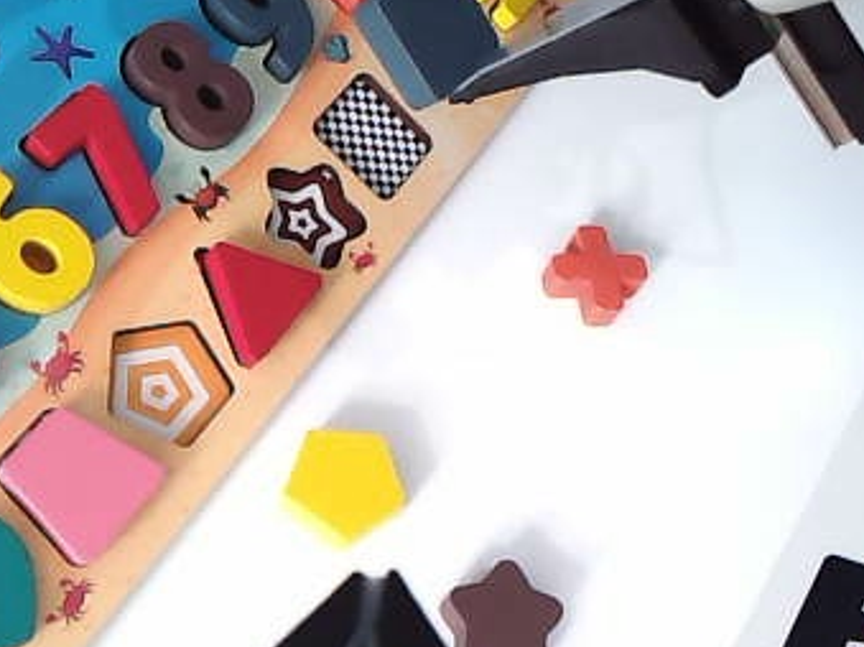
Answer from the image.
Depth estimate for the yellow pentagon, please. (Unit: mm) Return JSON.

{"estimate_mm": 393}

the yellow pentagon, width
(Unit: mm) Return JSON.

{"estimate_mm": 40}

Range to the star cut-out at (500, 620)? (Unit: mm) Return JSON.

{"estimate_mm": 390}

Give the 3D distance separating the star cut-out at (500, 620) and the yellow pentagon at (342, 487). (Unit: mm) Return JSON.

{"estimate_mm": 70}

